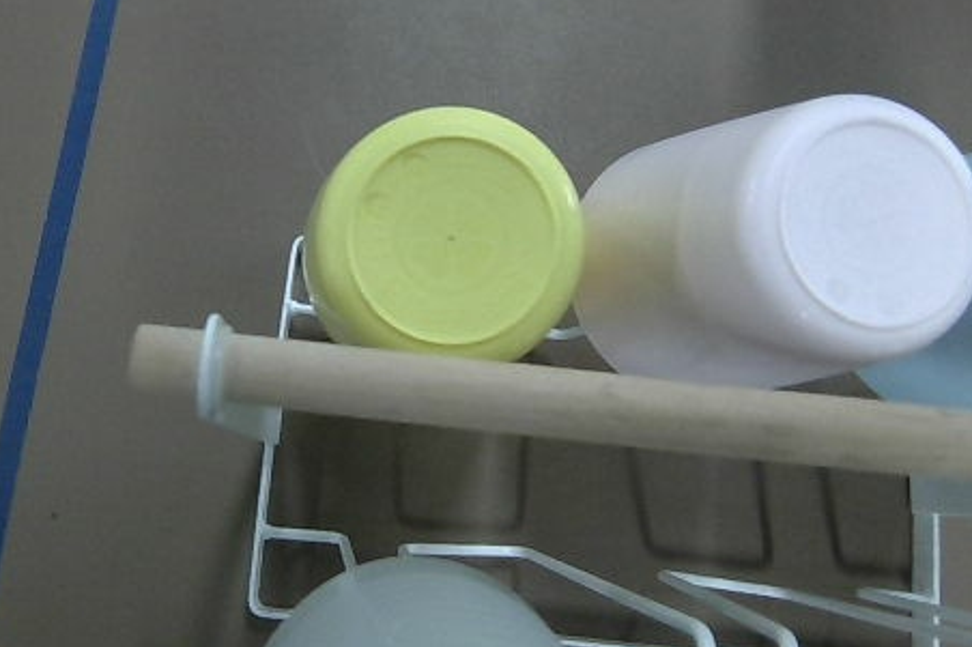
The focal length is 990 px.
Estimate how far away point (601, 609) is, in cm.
34.3
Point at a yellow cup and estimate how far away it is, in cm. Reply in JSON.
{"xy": [444, 222], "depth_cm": 20.9}
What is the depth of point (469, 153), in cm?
20.9
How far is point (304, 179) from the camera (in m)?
0.377
